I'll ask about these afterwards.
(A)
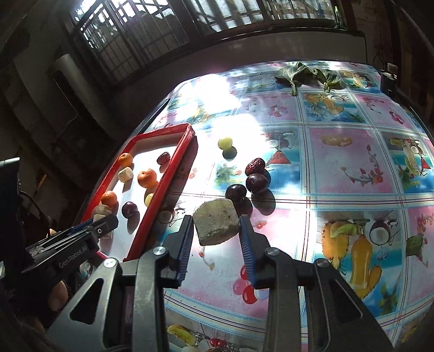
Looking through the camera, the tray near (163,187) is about 10 inches away.
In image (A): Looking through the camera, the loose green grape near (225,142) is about 10 inches away.
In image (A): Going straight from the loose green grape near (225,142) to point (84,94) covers 76 inches.
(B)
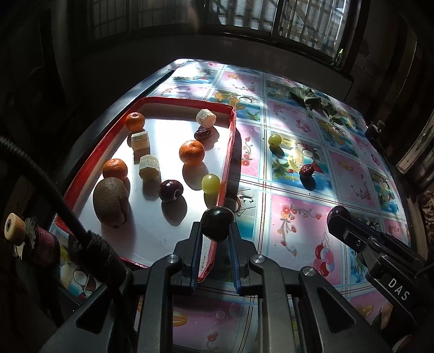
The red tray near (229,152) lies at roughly 9 inches from the camera.
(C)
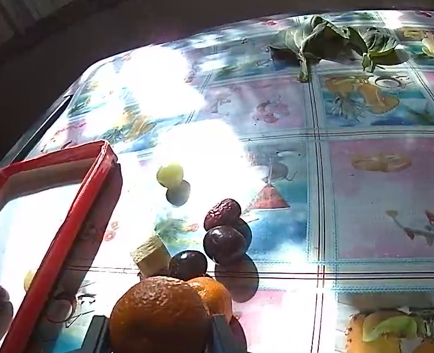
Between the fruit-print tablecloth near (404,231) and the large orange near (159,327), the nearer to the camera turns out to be the large orange.
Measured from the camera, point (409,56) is 16 inches away.
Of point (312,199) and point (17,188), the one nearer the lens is point (312,199).
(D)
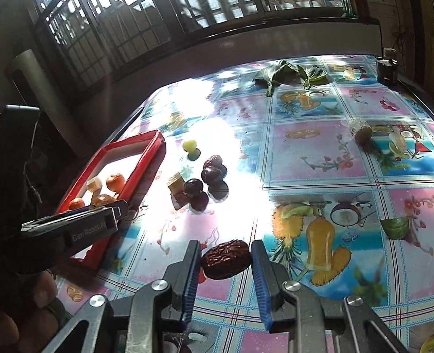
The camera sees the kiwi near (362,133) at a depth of 9 inches.
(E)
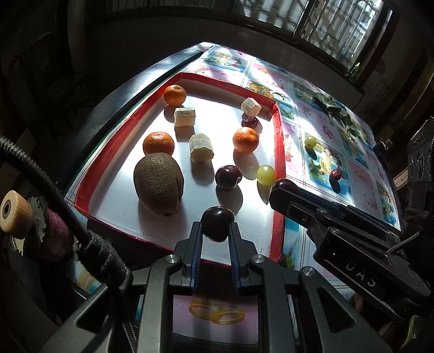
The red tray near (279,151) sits 9 inches from the camera.
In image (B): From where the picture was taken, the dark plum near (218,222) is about 5 inches away.
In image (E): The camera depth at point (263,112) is 11 inches.
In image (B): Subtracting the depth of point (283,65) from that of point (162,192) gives -31 inches.
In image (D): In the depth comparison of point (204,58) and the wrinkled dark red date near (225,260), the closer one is the wrinkled dark red date near (225,260).
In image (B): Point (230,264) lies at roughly 7 inches from the camera.
